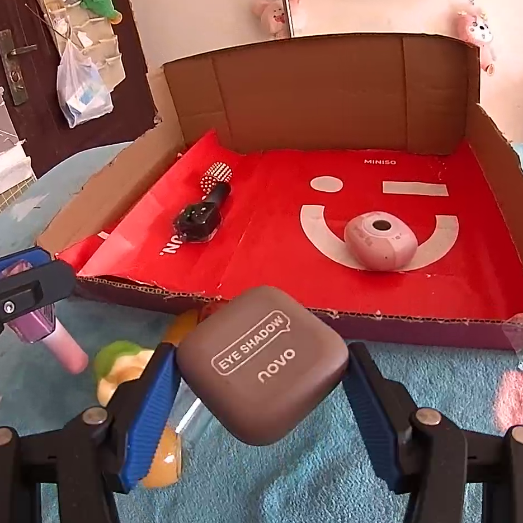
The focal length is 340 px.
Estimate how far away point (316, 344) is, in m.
0.106
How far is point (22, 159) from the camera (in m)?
0.761
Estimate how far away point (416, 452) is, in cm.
6.7
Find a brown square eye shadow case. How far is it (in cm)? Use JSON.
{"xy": [262, 370], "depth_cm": 10.1}
